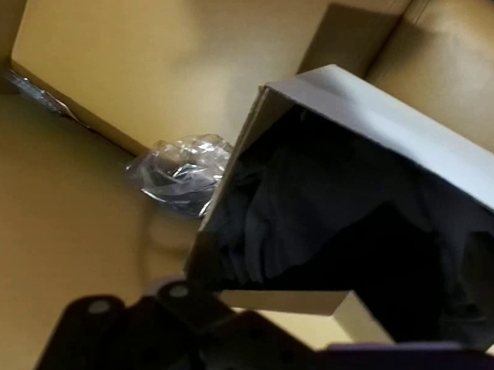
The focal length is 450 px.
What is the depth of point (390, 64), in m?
0.678
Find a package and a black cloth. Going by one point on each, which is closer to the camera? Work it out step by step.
Package: at (176, 172), depth ~ 74.4 cm
Black cloth: at (338, 220), depth ~ 41.4 cm
Depths: 41.4 < 74.4
Answer: black cloth
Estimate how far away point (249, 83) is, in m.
0.711
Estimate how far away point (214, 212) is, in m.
0.540
